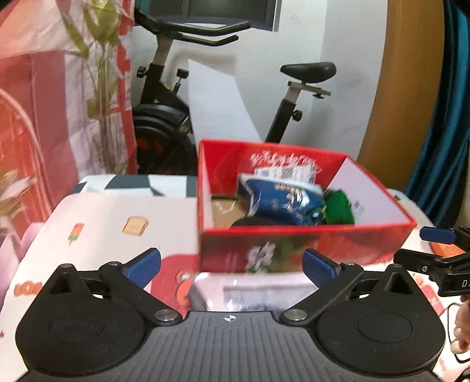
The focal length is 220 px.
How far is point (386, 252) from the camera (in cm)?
25.2
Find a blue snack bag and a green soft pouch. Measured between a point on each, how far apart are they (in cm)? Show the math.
Blue snack bag: pixel (279, 200), depth: about 34.9 cm
Green soft pouch: pixel (339, 207), depth: about 34.5 cm
Offset across the image: about 11.0 cm
Depth offset = 34.9 - 34.5 = 0.4 cm
Distance = sqrt(offset across the image^2 + depth offset^2) = sqrt(11.0^2 + 0.4^2) = 11.0 cm
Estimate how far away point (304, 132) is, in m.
1.242
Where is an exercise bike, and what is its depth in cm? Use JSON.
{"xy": [176, 97], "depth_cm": 82.5}
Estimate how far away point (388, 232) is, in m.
0.226
